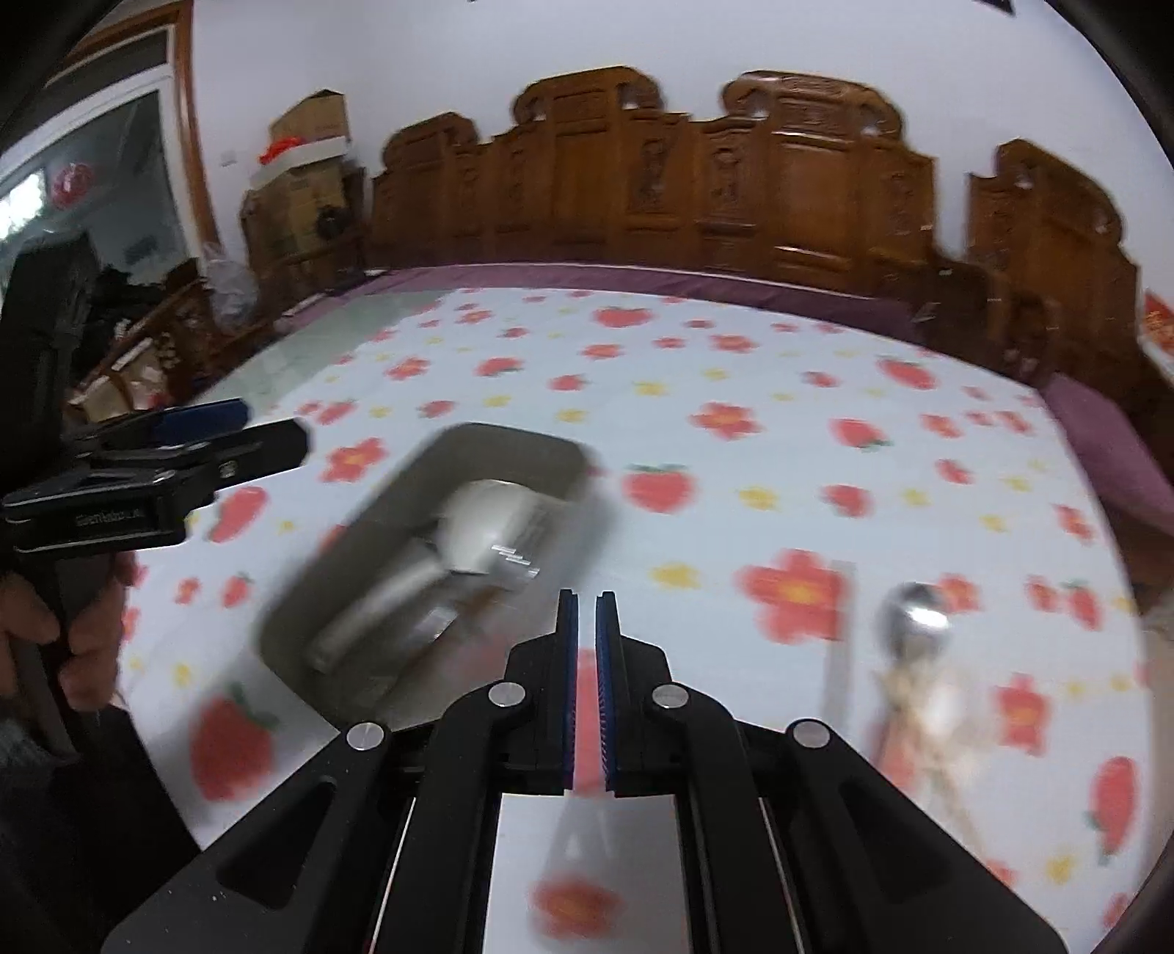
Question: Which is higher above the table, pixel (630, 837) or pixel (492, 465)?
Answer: pixel (492, 465)

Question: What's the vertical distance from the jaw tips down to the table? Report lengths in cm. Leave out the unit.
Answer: 10.3

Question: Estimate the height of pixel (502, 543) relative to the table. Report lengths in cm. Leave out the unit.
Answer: 1.6

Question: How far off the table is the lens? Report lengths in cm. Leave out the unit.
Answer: 21.7

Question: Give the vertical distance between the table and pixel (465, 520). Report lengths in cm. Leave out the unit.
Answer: 2.5

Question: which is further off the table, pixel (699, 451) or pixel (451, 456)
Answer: pixel (451, 456)

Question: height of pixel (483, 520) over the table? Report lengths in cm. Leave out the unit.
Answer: 2.4

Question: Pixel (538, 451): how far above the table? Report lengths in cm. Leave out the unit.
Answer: 4.3

